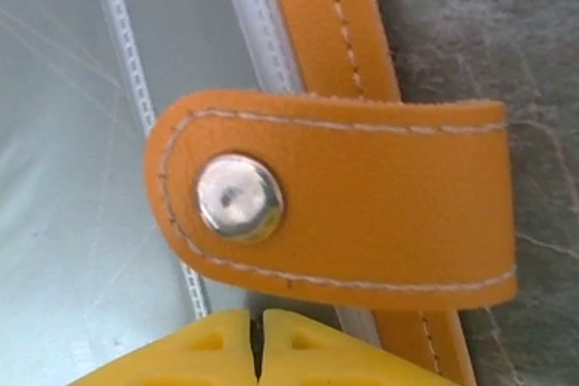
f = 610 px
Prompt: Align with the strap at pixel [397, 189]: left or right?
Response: Should be right.

